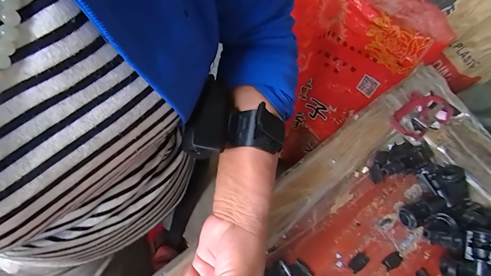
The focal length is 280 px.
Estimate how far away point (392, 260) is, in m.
0.312
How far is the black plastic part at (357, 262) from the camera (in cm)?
30.9
